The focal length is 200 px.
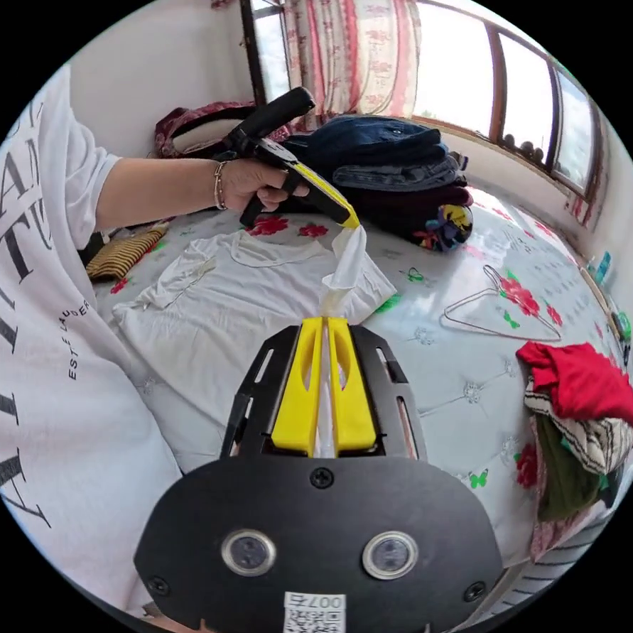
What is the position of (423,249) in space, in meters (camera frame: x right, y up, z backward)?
(0.234, 0.148, -0.392)

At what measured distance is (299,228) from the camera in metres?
0.460

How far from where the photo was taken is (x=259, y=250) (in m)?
0.403

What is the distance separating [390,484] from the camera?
0.040 m

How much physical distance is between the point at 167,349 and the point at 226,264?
0.673ft

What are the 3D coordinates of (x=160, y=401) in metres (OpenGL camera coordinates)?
(-0.212, -0.113, -0.207)

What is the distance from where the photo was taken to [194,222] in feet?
1.862

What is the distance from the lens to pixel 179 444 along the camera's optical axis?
0.176 meters

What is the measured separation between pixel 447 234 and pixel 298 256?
0.311 m

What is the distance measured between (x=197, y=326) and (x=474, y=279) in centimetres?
52.0

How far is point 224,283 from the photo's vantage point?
34.3cm

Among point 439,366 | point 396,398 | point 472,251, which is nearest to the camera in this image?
point 396,398

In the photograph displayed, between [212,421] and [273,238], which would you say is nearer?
[212,421]

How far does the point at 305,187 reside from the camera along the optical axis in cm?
20.0

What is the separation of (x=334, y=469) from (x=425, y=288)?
0.342m

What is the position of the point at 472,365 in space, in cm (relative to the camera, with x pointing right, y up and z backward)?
(21.9, -6.6, -22.4)

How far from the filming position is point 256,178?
0.199m

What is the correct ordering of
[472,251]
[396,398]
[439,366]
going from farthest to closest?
[472,251] → [439,366] → [396,398]

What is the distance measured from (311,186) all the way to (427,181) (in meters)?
0.283

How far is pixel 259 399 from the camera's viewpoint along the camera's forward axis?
7.0cm

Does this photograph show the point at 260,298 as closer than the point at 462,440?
No

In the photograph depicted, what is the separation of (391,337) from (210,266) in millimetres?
373

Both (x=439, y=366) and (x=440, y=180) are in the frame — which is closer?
(x=439, y=366)
